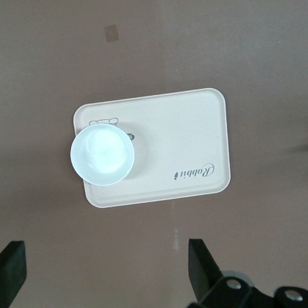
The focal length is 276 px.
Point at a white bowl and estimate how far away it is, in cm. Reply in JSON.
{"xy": [102, 154], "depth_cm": 55.5}
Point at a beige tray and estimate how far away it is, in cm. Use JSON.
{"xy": [180, 130], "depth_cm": 56.5}
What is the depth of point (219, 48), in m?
0.539
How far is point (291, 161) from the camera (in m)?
0.578
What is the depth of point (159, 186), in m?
0.584
